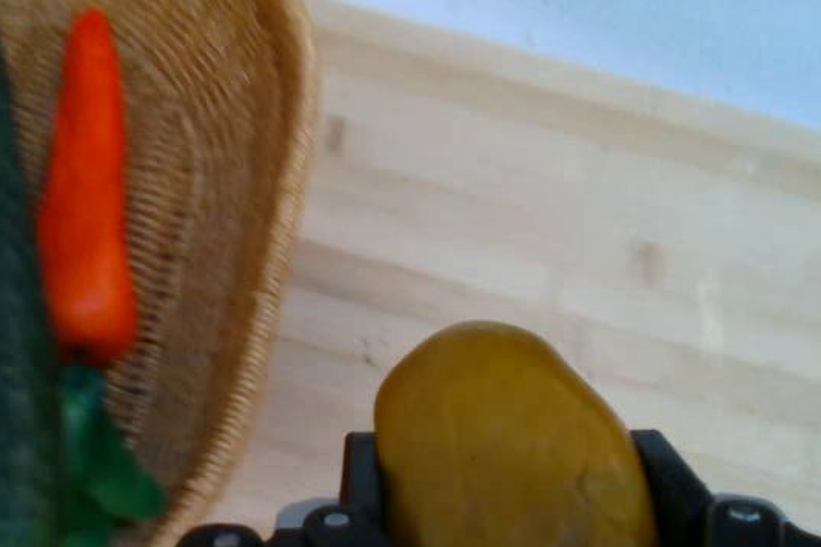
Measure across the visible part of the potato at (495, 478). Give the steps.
Actual span ≈ 4.3 cm
Edges: (386, 490), (639, 463)
Span in the image = √((639 − 386)² + (490 − 463)²) = 254 px
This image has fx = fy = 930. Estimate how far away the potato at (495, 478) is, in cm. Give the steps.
Depth = focal length × actual span / span in the image = 930 × 4.3 / 254 = 15.7 cm
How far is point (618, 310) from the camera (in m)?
0.411
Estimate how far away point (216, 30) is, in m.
0.417
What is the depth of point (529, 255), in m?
0.419
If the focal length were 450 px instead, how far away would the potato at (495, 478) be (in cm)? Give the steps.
Depth = focal length × actual span / span in the image = 450 × 4.3 / 254 = 7.6 cm
